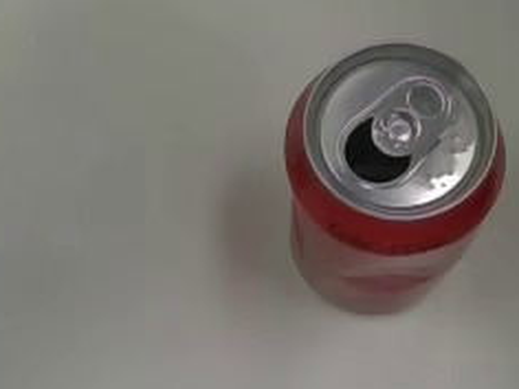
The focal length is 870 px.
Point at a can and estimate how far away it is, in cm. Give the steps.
Pixel: (392, 170)
Edge pixels: (291, 185), (502, 170)
Size in the image = sqrt((502 - 291)^2 + (185 - 170)^2) = 212 px
True size: about 6.1 cm
Depth = focal length * true size / size in the image = 870 * 6.1 / 212 = 25.0 cm
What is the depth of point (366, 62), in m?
0.254
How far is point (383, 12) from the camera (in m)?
0.401
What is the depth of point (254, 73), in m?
0.394
